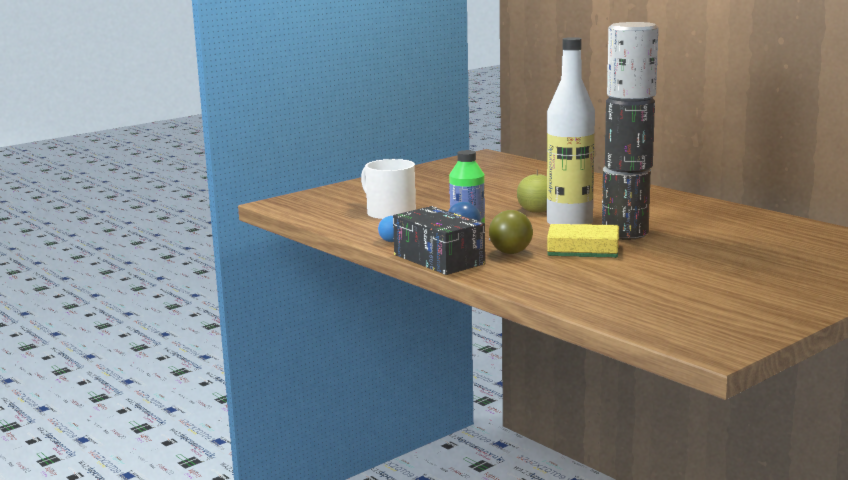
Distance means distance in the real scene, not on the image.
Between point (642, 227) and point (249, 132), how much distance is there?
0.762 m

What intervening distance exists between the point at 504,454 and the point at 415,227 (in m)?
1.008

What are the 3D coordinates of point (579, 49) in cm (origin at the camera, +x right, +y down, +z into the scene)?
(24.6, -30.1, 176.8)

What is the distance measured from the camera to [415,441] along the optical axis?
8.324 feet

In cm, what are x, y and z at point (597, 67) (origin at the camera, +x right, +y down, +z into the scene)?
(33.8, -33.6, 218.2)

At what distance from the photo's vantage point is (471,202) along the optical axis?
5.962ft

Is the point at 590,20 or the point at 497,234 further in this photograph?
the point at 590,20

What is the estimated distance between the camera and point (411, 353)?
247.1 centimetres

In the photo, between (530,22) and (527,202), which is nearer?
(527,202)

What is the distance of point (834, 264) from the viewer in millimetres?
1617

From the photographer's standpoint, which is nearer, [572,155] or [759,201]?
[572,155]

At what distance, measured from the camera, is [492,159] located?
7.544 ft

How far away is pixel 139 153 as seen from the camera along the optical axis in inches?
219.07

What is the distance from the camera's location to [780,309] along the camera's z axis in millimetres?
1453

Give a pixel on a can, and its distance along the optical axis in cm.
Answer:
[626,202], 173.3 cm

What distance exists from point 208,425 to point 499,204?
1.091 meters

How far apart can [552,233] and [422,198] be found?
39.0 centimetres

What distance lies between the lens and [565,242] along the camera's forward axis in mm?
1678
